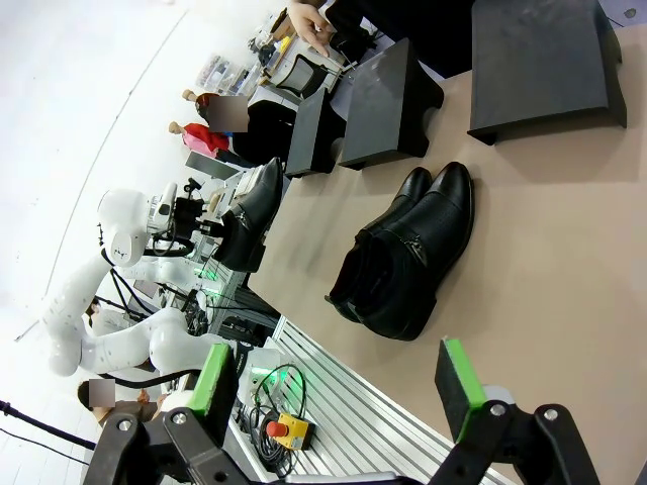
<question>Camera-to-spot at pixel 167,100 range (cm)? Reply in plain English.</question>
<answer>Measured from the camera, the spot at pixel 167,100 is 469 cm away.</answer>
<question>Camera-to-spot at pixel 81,93 range (cm)? Reply in plain English.</question>
<answer>Measured from the camera, the spot at pixel 81,93 is 405 cm away.</answer>
<question>Camera-to-spot at pixel 381,137 range (cm)? Reply in plain English.</question>
<answer>Measured from the camera, the spot at pixel 381,137 is 66 cm away.</answer>
<question>Camera-to-spot at pixel 485,101 range (cm)? Reply in plain English.</question>
<answer>Measured from the camera, the spot at pixel 485,101 is 43 cm away.</answer>
<question>Camera-to-spot at pixel 435,201 range (cm)? Reply in plain English.</question>
<answer>Measured from the camera, the spot at pixel 435,201 is 49 cm away.</answer>
<question>Camera-to-spot at pixel 290,454 range (cm)? Reply in plain English.</question>
<answer>Measured from the camera, the spot at pixel 290,454 is 85 cm away.</answer>
<question>The spot at pixel 81,103 — depth (cm)? Reply in plain English.</question>
<answer>Relative to the camera, the spot at pixel 81,103 sits at a depth of 409 cm.</answer>
